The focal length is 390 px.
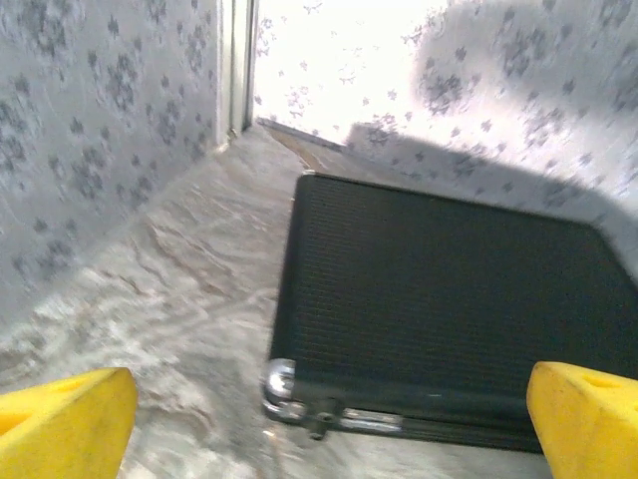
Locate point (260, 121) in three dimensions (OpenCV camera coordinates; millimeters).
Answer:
(-89, -167, 550)

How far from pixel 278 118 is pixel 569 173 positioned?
37.1 cm

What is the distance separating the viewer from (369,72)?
18.23 inches

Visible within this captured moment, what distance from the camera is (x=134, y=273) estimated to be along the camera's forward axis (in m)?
0.318

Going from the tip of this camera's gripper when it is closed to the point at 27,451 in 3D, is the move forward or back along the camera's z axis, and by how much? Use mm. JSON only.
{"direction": "back", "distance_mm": 31}

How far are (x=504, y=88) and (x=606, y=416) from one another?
1.421 ft

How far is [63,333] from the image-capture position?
27.2cm

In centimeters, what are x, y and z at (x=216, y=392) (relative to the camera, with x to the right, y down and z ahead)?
(-7.2, 10.3, 26.2)

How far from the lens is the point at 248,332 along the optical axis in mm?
298

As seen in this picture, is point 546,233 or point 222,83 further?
point 222,83

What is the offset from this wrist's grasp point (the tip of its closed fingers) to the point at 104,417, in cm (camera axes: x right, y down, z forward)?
(-4.8, 0.2, -1.1)

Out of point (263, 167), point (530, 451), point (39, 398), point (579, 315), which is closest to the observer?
point (39, 398)

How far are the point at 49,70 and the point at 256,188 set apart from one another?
0.204 meters

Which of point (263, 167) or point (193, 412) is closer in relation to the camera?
point (193, 412)

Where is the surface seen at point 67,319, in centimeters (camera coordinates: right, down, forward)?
(-18.6, 5.8, 28.0)

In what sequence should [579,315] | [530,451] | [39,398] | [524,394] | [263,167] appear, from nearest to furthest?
[39,398]
[524,394]
[530,451]
[579,315]
[263,167]

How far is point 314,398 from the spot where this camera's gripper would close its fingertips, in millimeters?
134

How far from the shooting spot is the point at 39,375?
24.9 cm

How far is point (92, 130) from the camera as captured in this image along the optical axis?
334 millimetres

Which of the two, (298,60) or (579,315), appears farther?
(298,60)

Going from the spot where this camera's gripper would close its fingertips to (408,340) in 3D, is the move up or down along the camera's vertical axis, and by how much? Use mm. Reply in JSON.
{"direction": "down", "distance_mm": 27}

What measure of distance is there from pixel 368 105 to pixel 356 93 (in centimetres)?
2.1

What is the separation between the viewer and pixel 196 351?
0.280 metres

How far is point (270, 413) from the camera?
0.232m

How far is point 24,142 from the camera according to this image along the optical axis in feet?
0.916

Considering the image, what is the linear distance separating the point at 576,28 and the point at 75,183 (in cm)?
48.7

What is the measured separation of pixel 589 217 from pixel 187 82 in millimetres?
504
